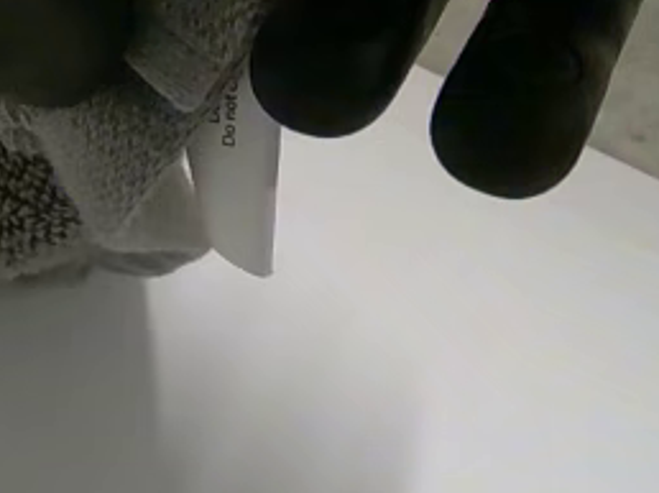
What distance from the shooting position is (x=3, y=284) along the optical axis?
0.791 ft

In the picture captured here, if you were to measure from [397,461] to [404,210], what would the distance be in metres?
0.17

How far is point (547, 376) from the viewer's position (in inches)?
13.06

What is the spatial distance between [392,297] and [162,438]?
0.13m

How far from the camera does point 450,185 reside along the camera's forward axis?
462 millimetres

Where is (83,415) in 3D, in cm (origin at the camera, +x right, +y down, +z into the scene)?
(-5.3, 3.6, 21.4)

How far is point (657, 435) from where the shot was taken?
0.33 meters

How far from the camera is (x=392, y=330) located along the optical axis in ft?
1.02

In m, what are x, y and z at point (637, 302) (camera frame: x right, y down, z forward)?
(0.124, 0.022, 0.432)

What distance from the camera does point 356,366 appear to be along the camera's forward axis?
28.3cm

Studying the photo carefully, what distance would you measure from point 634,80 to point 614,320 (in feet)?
0.97

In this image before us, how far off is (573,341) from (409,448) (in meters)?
0.12

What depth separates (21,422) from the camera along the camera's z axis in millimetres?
202

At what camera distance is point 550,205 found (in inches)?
19.86

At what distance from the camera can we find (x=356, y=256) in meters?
0.34

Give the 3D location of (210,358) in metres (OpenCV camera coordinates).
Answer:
(-0.030, 0.028, 0.254)

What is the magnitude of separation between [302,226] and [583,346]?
0.353ft

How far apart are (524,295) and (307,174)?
0.09m
